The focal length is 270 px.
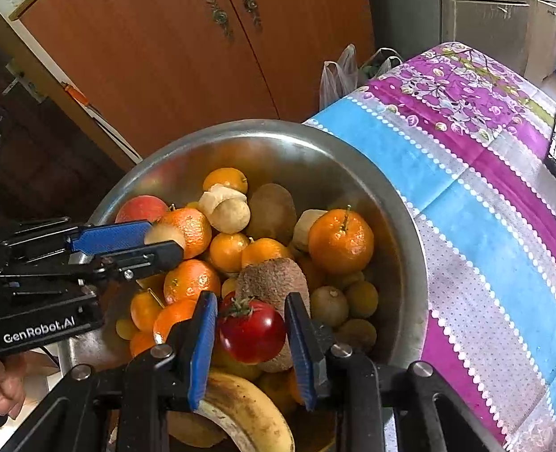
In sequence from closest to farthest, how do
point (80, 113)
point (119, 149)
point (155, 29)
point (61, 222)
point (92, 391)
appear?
point (92, 391), point (61, 222), point (155, 29), point (80, 113), point (119, 149)

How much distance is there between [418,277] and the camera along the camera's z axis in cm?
13.1

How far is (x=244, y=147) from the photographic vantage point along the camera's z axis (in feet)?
0.756

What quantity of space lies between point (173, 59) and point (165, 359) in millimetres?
656

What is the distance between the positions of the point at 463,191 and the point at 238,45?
1.958ft

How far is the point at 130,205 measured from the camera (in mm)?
213

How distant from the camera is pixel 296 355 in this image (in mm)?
86

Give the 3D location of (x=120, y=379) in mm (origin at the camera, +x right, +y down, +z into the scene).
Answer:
(-46, 46, 63)

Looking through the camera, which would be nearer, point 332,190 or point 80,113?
point 332,190

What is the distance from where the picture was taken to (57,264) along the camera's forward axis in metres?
0.096

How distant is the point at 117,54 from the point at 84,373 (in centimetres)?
64.6

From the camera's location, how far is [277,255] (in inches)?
6.90

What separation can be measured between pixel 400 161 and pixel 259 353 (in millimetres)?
237

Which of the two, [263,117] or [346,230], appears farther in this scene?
[263,117]

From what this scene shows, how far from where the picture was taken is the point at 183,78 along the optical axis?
57.2cm

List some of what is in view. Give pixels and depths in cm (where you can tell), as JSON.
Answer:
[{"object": "kiwi", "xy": [272, 279], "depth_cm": 14.0}, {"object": "steel bowl", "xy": [406, 219], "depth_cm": 14.8}, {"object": "red tomato", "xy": [252, 330], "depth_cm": 10.6}, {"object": "banana", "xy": [255, 429], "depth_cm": 10.7}, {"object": "tan round fruit", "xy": [163, 235]}]

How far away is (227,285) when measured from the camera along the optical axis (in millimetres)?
194

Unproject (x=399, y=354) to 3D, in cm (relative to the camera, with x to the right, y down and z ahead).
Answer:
(6.3, 6.4, 11.8)
